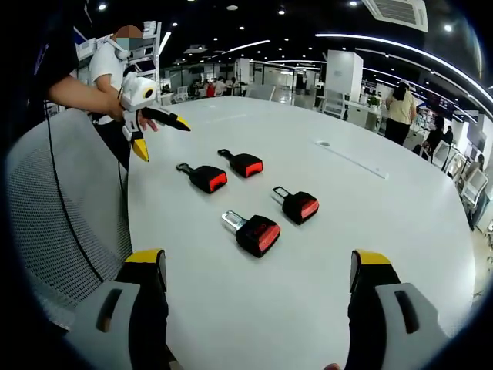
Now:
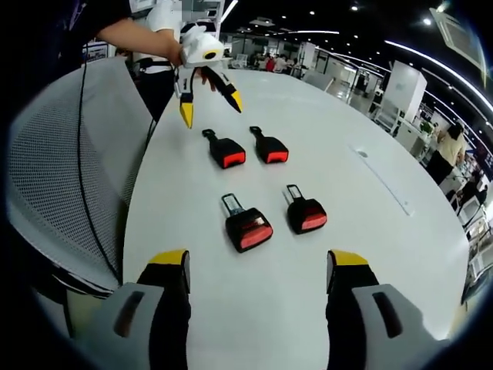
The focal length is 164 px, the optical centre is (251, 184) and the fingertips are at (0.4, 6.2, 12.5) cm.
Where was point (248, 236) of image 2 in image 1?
[263, 239]
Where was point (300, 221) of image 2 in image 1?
[298, 212]
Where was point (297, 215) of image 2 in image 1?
[293, 209]
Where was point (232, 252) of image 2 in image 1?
[251, 259]
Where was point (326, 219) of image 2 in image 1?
[317, 203]
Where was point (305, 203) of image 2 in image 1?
[295, 198]
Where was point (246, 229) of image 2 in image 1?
[257, 233]
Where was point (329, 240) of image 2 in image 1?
[327, 221]
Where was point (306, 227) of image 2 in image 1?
[305, 215]
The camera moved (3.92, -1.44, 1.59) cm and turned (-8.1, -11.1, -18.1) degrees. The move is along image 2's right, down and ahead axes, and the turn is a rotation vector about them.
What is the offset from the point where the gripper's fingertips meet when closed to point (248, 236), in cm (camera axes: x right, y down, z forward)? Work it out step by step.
Match in image 1: (263, 239)
Lens distortion: small
Without the rotation = (263, 239) rotated by (8.1, 11.1, 18.1) degrees = (280, 221)
Shift in x = 280 - 248 = 32 px
Pixels from centre = 280 - 251 = 29 px
Depth = (focal length × move right - pixels from centre × move ahead) / shift = (164 × 3.92 - 29 × 1.59) / 32 = (642.88 - 46.11) / 32 = 596.77 / 32 = 18.6 cm
Right of the camera ≈ -0.4 cm
Down from the camera ≈ 6.2 cm
From the fingertips = (right, down, depth) - fingertips = (-0.4, 6.2, 18.6) - (0.4, 6.2, 12.5) = (-0.8, 0.0, 6.1) cm
Between the fingers? no
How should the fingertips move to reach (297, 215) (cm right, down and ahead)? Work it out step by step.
Match in image 1: (293, 209)
Lens distortion: small
Without the rotation = (293, 209) rotated by (8.1, 11.1, 18.1) degrees = (321, 204)
Shift in x = 321 - 297 = 24 px
Pixels from centre = 321 - 251 = 70 px
Depth = (focal length × move right - pixels from centre × move ahead) / shift = (164 × 3.92 - 70 × 1.59) / 24 = (642.88 - 111.3) / 24 = 531.58 / 24 = 22.1 cm
Right of the camera ≈ 6.5 cm
Down from the camera ≈ 4.4 cm
From the fingertips = (right, down, depth) - fingertips = (6.5, 4.4, 22.1) - (0.4, 6.2, 12.5) = (6.1, -1.8, 9.6) cm
Between the fingers? no
